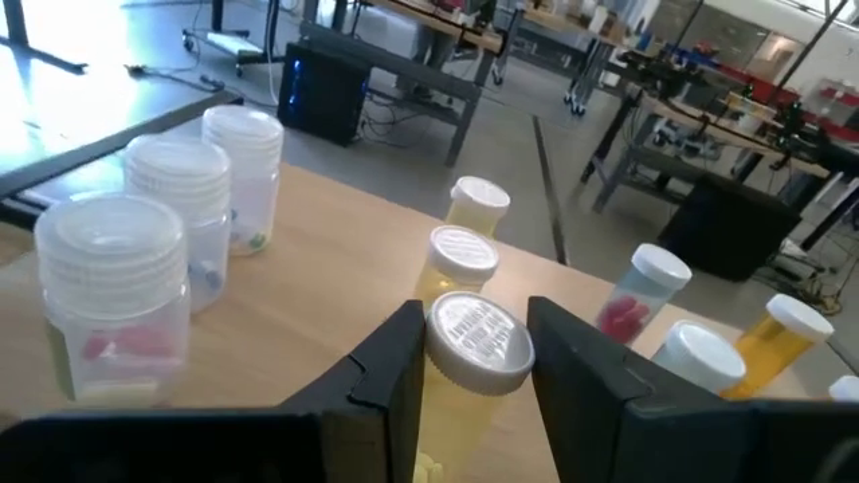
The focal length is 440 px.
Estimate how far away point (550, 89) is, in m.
4.981
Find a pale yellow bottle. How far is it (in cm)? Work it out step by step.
Location: (478, 196)
Endpoints: (452, 197), (505, 214)
Size in the image = sqrt((505 - 452)**2 + (214 - 197)**2) = 56 px
Physical size ~ 2.6 cm
Depth = focal length * physical size / size in the image = 440 * 2.6 / 56 = 20.4 cm
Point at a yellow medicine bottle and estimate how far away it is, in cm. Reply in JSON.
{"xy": [792, 328], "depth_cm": 20.3}
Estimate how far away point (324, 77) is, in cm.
251.6
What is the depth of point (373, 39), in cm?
294.3
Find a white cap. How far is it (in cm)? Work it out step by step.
Location: (478, 340)
Endpoints: (428, 312), (526, 377)
Size in the image = sqrt((526 - 428)**2 + (377 - 312)**2) = 118 px
Physical size ~ 2.5 cm
Depth = focal length * physical size / size in the image = 440 * 2.5 / 118 = 9.3 cm
